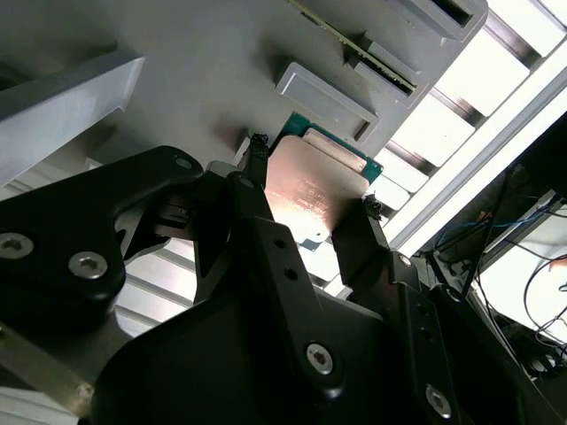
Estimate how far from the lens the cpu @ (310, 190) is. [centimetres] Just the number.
15.0
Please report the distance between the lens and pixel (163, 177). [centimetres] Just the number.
9.8
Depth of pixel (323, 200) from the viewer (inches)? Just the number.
6.0
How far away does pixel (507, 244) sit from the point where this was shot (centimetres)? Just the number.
115.5
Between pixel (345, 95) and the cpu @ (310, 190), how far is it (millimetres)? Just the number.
76
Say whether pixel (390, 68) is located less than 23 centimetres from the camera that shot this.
Yes
